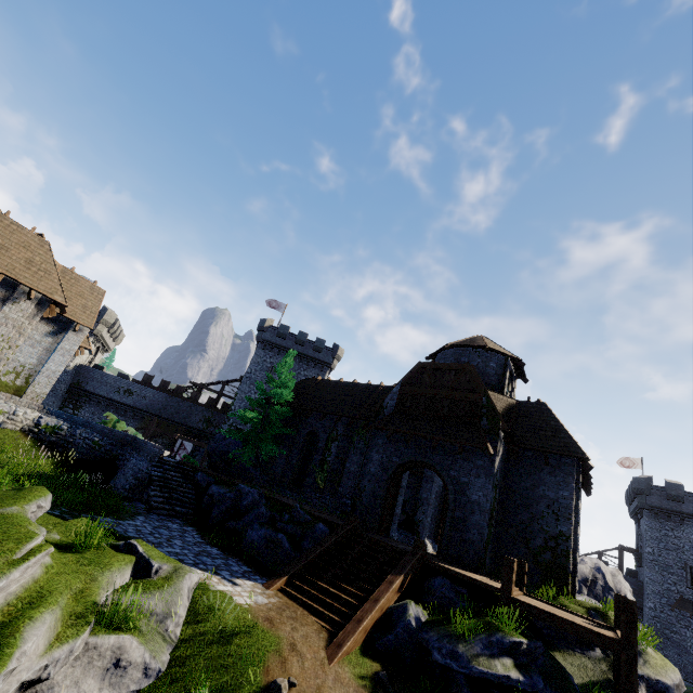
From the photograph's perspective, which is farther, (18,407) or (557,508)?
(18,407)

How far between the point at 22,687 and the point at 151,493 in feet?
37.6

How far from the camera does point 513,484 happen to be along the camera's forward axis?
17.0 m

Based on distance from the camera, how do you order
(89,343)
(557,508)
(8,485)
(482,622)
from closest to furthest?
(482,622) → (8,485) → (557,508) → (89,343)

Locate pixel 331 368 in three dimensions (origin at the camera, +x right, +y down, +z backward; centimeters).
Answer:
(-195, 296, -4622)

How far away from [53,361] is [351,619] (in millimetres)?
22930

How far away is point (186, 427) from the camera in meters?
41.8

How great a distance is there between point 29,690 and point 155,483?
1199 centimetres

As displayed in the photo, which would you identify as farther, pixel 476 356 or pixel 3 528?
pixel 476 356

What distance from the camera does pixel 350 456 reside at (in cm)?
2209

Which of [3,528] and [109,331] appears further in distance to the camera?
[109,331]

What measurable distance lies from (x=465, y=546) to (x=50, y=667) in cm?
1330

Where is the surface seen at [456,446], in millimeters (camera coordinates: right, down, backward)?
(5179, 4720, -16328)

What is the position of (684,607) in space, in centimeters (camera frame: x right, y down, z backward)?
(3201, 2474, -3278)

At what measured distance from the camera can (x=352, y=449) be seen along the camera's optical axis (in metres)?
22.2

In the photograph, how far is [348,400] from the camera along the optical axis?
25016mm

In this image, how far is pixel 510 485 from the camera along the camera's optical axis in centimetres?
1708

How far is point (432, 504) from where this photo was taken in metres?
23.9

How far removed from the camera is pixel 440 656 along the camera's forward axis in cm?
884

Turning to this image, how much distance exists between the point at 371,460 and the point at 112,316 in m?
38.1

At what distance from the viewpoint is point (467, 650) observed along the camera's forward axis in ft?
29.3

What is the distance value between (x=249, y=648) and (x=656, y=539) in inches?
1837

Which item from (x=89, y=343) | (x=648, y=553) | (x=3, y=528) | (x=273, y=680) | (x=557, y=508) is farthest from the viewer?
(x=648, y=553)
